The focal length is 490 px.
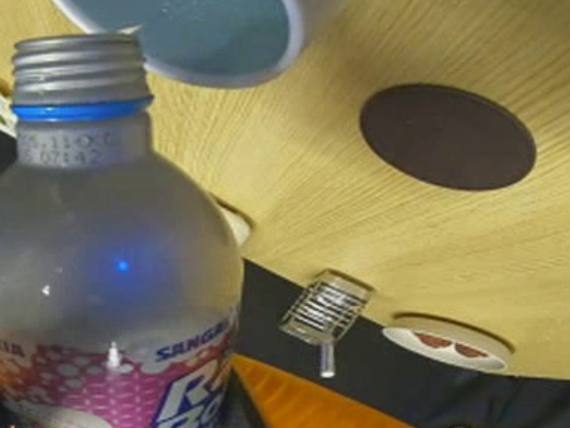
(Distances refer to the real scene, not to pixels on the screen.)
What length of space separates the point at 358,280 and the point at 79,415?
36.9 centimetres

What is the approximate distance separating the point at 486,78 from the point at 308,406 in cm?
14.0

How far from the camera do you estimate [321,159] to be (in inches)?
10.94

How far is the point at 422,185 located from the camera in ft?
0.836

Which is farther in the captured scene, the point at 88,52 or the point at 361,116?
the point at 361,116

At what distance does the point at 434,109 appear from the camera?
0.197 metres

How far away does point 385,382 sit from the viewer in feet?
2.416

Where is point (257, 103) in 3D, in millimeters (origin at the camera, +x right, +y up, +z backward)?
(-12, 66, -250)

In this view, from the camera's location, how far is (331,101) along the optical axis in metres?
0.224

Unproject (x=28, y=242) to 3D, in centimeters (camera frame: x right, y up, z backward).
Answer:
(-4.6, -0.6, -7.9)

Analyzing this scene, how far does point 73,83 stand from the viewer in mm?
76

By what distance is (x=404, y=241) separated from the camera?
12.96 inches

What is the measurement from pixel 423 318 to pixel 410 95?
1.012 ft

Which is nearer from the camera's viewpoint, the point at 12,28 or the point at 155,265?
the point at 155,265

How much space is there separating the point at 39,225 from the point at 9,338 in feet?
0.087

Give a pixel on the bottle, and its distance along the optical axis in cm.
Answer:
[98,294], 8.1 cm

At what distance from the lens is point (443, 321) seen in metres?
0.430

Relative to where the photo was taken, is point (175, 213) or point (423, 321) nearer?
point (175, 213)
